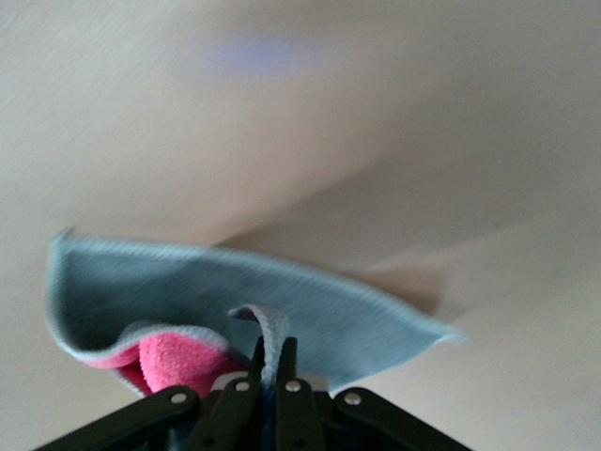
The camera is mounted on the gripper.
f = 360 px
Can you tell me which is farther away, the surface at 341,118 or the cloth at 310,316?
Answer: the cloth at 310,316
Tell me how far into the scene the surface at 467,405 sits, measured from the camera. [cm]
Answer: 28.7 centimeters
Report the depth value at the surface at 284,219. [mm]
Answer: 189 millimeters
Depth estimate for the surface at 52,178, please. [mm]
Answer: 168 millimeters
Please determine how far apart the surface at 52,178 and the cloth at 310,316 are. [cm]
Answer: 14.8 centimeters
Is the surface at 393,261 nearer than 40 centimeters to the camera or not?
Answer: yes
